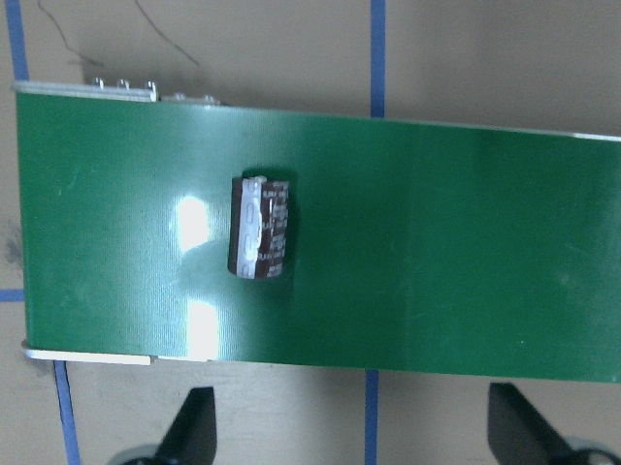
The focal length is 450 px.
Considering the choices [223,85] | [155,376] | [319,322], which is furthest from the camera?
[155,376]

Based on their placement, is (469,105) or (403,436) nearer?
(469,105)

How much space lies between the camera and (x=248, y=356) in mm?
270

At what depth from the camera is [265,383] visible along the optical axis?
0.355 meters

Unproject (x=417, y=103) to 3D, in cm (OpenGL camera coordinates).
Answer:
(7.2, 9.0, -31.4)

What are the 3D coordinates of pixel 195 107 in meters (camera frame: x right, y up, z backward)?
(-0.065, 0.068, -0.245)

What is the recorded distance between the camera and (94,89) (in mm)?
241

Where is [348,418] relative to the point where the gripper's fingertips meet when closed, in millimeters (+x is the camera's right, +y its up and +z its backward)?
(16, -92, -201)

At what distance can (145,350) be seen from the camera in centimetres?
26.8

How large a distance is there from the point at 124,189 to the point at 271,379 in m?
0.188

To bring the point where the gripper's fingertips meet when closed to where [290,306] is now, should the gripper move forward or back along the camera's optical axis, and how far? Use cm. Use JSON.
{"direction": "forward", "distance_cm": 10.5}

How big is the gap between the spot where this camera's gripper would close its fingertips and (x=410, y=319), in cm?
11.7

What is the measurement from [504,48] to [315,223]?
0.604 ft

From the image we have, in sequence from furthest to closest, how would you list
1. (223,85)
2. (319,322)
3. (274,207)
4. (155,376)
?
1. (155,376)
2. (223,85)
3. (319,322)
4. (274,207)

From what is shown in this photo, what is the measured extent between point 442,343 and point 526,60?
0.202 meters

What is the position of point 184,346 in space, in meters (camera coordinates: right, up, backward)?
(-0.078, -0.069, -0.268)

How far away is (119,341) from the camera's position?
0.875 feet

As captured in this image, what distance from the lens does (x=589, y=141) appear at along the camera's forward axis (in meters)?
0.255

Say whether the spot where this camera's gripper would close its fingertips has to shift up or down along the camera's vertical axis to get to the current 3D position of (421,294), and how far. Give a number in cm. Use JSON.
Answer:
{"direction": "up", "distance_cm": 2.1}

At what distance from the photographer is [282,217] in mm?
248

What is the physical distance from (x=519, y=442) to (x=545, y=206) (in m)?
0.174

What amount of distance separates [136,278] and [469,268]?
0.195m

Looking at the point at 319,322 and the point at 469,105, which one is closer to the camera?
the point at 319,322

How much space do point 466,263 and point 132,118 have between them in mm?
206

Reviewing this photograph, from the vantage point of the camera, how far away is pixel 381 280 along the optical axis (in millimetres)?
264

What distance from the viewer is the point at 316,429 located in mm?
363

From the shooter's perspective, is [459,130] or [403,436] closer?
[459,130]
